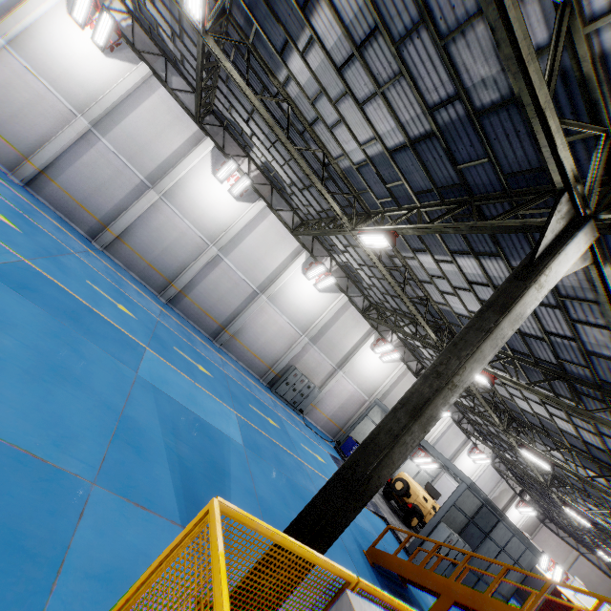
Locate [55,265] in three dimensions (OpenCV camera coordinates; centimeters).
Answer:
(-794, -126, 971)

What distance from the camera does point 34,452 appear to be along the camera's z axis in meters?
4.21

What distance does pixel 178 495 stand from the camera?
5.68 meters

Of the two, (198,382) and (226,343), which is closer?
(198,382)

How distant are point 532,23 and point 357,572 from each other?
12662 mm

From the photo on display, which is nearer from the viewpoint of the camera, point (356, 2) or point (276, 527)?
point (356, 2)

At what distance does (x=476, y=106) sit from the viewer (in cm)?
585

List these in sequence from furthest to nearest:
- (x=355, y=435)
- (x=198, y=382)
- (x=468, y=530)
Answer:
(x=355, y=435)
(x=468, y=530)
(x=198, y=382)

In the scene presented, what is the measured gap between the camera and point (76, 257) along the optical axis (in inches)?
468

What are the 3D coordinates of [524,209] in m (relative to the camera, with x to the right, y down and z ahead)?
(4.45, -1.95, 6.20)

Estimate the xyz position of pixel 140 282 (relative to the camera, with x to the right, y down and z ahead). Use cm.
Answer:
(-886, -126, 1644)

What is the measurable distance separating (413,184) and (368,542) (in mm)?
12645

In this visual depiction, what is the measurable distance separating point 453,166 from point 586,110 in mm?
2813

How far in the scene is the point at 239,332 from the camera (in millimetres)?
18891

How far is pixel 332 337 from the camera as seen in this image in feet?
69.8

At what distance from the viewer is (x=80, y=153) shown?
47.4 ft

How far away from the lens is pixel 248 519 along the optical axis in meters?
2.57

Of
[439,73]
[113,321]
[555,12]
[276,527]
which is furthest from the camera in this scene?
[113,321]

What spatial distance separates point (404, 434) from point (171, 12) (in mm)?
16117

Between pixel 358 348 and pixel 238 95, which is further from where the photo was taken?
pixel 358 348

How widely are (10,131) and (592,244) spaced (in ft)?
67.9

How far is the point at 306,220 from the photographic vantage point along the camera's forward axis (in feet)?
60.3

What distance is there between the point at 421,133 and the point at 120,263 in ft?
50.0
